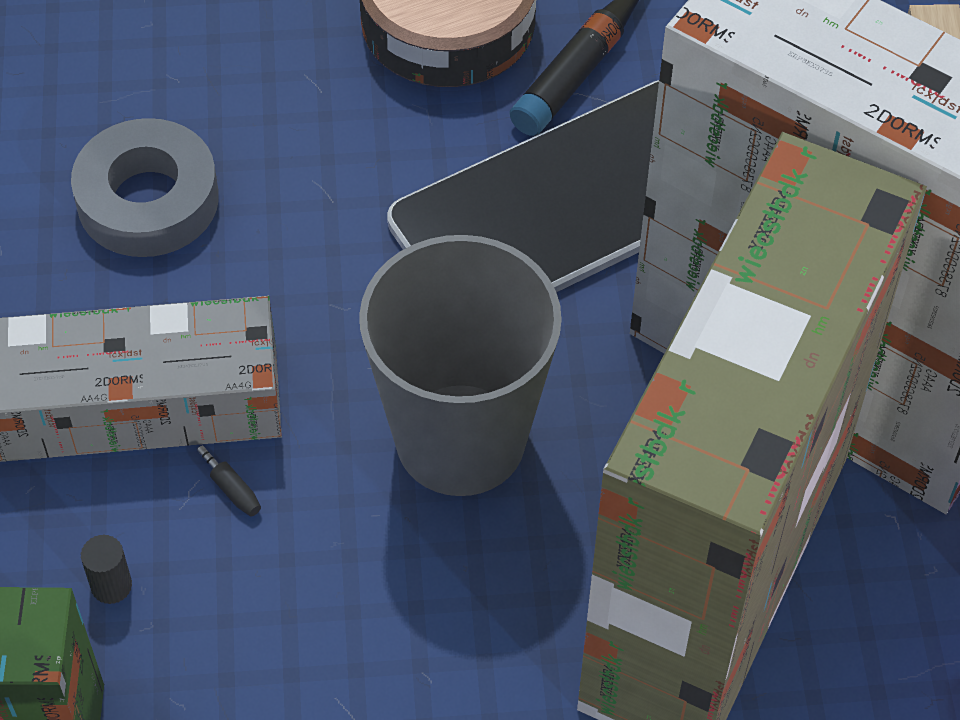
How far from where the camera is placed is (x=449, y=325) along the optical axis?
0.918 meters

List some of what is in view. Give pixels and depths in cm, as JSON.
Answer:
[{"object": "cup", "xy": [460, 346], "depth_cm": 92.9}]

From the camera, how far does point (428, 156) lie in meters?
1.022

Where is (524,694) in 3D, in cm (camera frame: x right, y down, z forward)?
(1.8, 13.5, 87.5)

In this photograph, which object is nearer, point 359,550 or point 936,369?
point 936,369

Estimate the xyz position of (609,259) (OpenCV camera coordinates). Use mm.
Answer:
(58, -45, 982)

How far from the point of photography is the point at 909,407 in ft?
2.881

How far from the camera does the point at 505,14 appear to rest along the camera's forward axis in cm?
102.3

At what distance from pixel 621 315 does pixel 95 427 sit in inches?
9.36

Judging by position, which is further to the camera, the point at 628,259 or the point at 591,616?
the point at 628,259

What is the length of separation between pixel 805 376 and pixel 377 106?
0.372 metres

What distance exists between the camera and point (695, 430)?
2.341 feet

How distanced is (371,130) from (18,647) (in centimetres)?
34.2

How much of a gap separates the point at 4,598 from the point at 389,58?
1.172 ft

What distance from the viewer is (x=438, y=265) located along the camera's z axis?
888mm

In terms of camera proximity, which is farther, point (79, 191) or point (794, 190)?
point (79, 191)

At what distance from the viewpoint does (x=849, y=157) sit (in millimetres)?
775

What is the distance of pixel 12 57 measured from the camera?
3.453 ft
